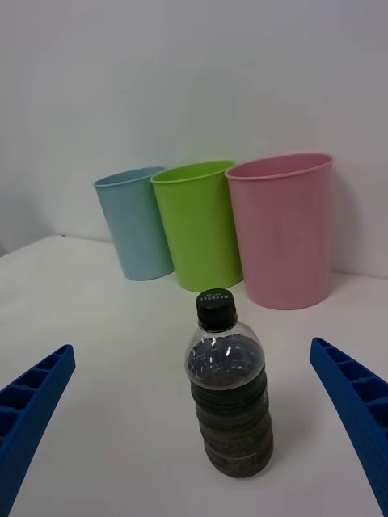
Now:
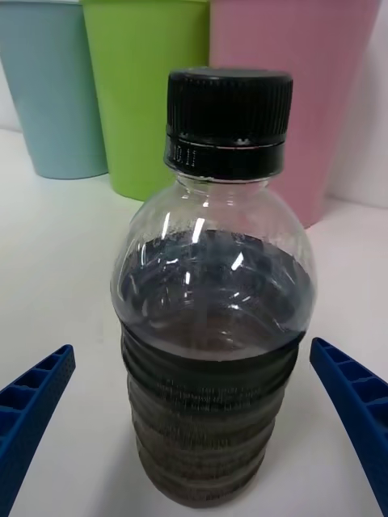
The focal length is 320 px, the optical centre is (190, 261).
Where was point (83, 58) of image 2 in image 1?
[152, 205]
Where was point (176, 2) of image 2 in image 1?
[206, 178]
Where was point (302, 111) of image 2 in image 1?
[293, 233]
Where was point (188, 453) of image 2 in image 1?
[223, 437]
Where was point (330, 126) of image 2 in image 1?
[315, 237]
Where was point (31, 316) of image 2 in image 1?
[139, 380]
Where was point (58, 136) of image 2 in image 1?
[139, 253]
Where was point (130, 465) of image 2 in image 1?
[202, 458]
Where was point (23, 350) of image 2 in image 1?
[138, 400]
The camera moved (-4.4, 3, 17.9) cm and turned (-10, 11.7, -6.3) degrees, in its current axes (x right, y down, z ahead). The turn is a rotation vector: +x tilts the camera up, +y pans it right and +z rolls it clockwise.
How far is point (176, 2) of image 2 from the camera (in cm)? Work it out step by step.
Same point in image 1: (206, 178)
Lens distortion: too large to triangulate
Depth by eye: about 31.6 cm
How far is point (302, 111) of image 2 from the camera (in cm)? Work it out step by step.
Same point in image 1: (293, 233)
Lens distortion: small
Corrected for the turn = (293, 233) rotated by (10, -11.7, 6.3) degrees = (232, 186)
Shift in y = 186 - 111 = 75 px
Pixels from centre = 186 - 261 = -75 px
Depth = (focal length * move down - pixels from centre * move ahead) / shift = (320 * 3 - (-75) * 17.9) / 75 = (960 - (-1342.5)) / 75 = 2302.5 / 75 = 30.7 cm
